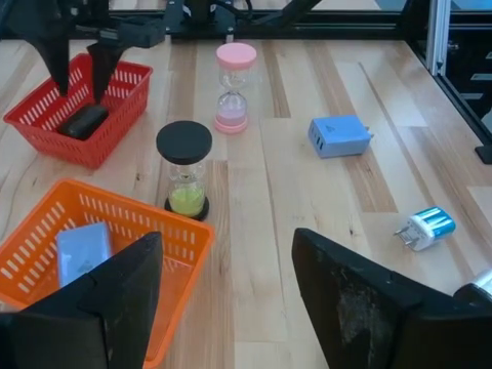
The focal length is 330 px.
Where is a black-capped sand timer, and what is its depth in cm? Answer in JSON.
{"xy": [183, 168], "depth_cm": 29.0}
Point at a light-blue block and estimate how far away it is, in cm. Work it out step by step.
Pixel: (83, 249)
Opposite edges: (57, 259), (109, 248)
Apparent size = √((109 - 57)² + (259 - 248)²) = 53 px
Real size ≈ 4.4 cm
Distance from the camera = focal length · real size / apparent size = 330 · 4.4 / 53 = 27.4 cm
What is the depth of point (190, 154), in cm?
26.5
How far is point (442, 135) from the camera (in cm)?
42.1
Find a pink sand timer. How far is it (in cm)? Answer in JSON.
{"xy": [233, 87], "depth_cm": 38.8}
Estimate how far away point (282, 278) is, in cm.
30.1
